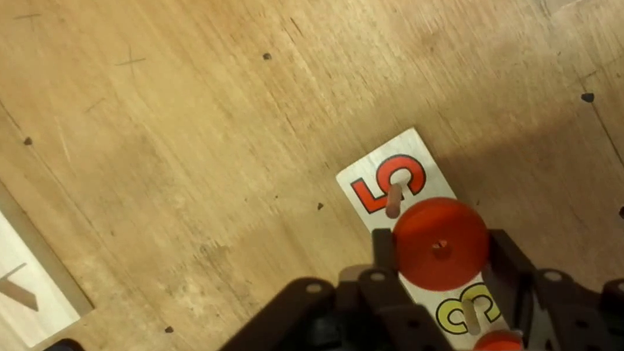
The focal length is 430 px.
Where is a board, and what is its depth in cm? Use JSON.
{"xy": [398, 164], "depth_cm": 25.1}
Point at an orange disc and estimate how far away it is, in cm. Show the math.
Location: (440, 231)
Edge pixels: (435, 197), (449, 290)
Span in pixels = √((449 - 435)² + (290 - 197)²) = 94 px
Real span ≈ 3.6 cm
Distance = focal length × real span / span in pixels = 430 × 3.6 / 94 = 16.5 cm
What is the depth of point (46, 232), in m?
0.293
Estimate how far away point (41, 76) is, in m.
0.266
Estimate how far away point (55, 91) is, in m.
0.267
